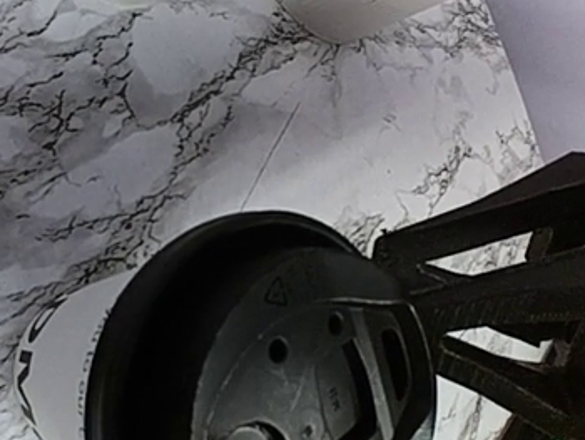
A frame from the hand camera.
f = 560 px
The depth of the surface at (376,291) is 13 cm.
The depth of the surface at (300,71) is 30 cm.
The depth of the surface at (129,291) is 10 cm.
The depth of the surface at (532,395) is 14 cm.
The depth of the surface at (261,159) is 28 cm.
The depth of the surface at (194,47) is 26 cm.
